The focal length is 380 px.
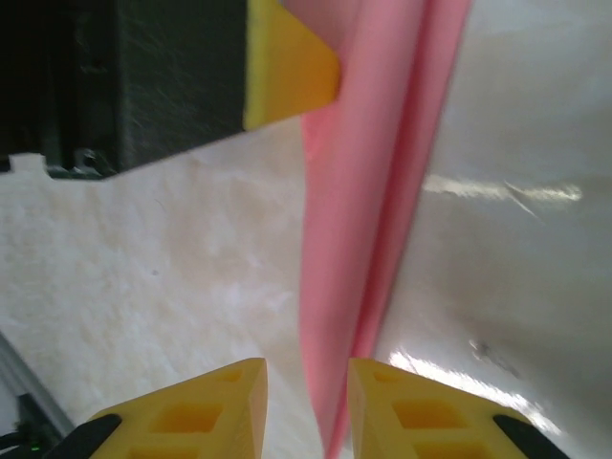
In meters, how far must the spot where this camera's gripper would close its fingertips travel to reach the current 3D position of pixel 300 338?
0.046

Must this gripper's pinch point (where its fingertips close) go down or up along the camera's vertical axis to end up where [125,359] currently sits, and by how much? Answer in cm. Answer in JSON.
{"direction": "down", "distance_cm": 4.8}

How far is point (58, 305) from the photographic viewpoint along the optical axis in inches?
12.71

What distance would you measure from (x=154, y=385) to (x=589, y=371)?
21.8 cm

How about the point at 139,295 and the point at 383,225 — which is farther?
the point at 139,295

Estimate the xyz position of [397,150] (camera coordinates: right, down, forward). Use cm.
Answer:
(2.7, -2.5, 11.4)

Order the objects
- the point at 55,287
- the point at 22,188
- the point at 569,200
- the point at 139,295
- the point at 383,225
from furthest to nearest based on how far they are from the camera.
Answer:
the point at 22,188 > the point at 55,287 > the point at 139,295 > the point at 383,225 > the point at 569,200

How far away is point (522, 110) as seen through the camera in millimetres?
93

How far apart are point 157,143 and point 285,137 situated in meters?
0.064

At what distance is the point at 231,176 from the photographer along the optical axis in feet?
0.537

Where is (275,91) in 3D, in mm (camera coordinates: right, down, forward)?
(-7, -34, 89)

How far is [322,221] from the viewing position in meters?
0.125

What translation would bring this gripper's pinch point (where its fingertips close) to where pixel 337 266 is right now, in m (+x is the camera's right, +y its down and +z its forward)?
(0.009, -0.025, 0.028)

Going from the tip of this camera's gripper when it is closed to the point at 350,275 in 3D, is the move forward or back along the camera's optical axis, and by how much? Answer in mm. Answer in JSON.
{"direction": "forward", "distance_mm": 27}

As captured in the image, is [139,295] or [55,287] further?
[55,287]

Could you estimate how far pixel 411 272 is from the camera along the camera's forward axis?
0.377ft

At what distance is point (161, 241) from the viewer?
0.205m

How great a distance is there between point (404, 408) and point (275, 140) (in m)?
0.107

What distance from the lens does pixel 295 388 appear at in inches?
5.92

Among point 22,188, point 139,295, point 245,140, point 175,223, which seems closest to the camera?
point 245,140

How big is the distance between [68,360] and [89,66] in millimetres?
320

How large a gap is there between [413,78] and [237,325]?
0.123m

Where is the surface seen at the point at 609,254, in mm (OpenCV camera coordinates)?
(69, 5, 84)

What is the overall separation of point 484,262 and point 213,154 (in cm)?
12.2

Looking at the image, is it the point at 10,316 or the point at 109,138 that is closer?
the point at 109,138

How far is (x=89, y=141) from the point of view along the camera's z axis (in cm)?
8.9

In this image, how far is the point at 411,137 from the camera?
11.0cm
